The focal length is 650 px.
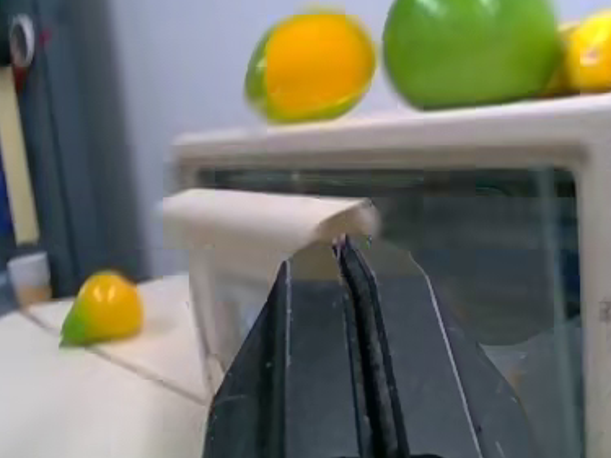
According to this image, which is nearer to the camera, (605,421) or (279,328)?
(279,328)

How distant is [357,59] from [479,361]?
252 mm

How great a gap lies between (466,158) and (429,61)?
0.277 feet

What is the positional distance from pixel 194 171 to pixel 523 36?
180 mm

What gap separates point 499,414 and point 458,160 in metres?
0.157

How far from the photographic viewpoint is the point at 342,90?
0.986 ft

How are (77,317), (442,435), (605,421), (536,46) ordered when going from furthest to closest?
(77,317) → (536,46) → (605,421) → (442,435)

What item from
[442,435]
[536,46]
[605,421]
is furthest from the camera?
[536,46]

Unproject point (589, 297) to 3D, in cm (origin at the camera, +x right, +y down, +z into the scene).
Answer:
(8.2, 2.0, 18.4)

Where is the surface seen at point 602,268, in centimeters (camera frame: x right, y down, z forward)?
(8.3, 1.1, 17.9)

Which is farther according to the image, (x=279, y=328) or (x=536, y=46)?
(x=536, y=46)

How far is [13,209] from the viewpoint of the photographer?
3.662 feet

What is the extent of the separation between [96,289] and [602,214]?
1.696 ft

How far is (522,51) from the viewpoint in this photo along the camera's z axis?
0.261 metres

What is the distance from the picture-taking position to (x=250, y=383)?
0.218 feet

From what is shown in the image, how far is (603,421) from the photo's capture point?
0.613 feet

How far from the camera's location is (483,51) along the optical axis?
262 millimetres

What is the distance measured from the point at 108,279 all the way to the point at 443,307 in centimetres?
58.7

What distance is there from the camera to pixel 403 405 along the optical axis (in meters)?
0.062

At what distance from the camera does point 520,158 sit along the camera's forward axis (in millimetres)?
194

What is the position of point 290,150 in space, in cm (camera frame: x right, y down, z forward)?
(-0.6, -3.4, 27.7)

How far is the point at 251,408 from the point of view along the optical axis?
6.4 cm
